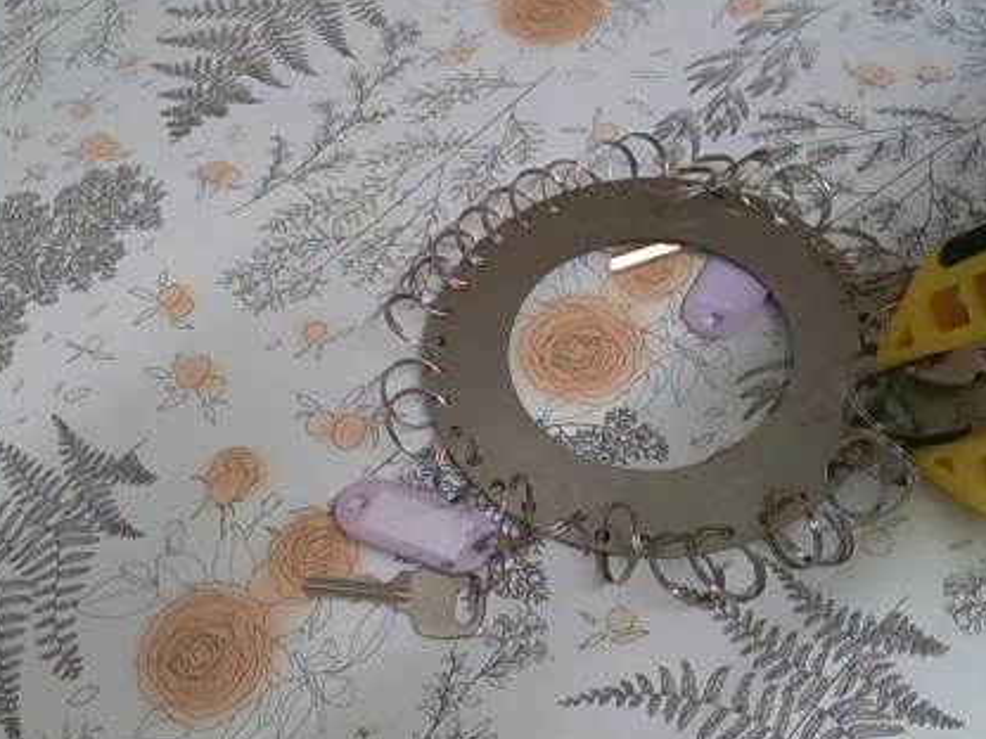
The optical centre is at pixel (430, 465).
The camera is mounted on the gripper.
Compute the position of the lilac tag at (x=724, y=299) relative to the camera in centimetres. Axis convention: x right, y down, z forward. [9.4, -5.3, 29.5]
Camera-frame coordinates of the lilac-tagged key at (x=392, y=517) (x right, y down, z forward), in centimetres? [-1.1, 1.5, 27.1]
